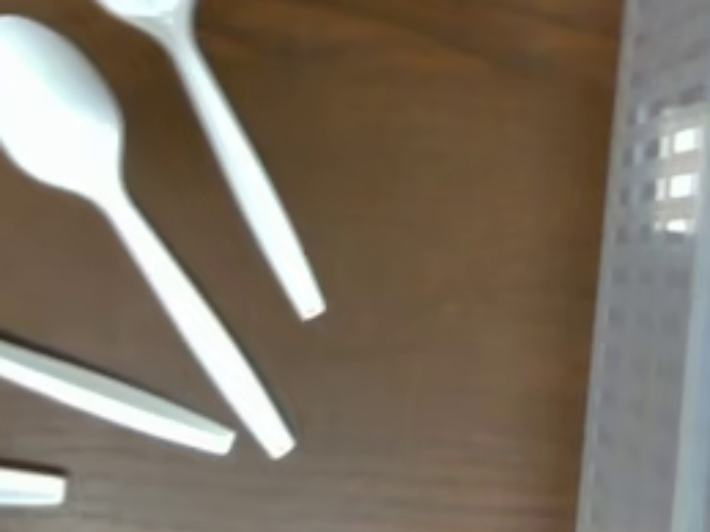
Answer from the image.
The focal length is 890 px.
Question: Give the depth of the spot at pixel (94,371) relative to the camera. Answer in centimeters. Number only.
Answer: 28.9

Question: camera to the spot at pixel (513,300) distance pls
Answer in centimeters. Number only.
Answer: 31.3

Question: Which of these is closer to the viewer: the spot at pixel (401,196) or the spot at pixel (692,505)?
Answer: spot at pixel (692,505)

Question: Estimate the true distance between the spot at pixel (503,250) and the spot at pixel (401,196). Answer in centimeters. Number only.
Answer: 4.1

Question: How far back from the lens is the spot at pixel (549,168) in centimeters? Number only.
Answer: 31.5

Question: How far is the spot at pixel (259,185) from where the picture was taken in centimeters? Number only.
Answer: 29.5

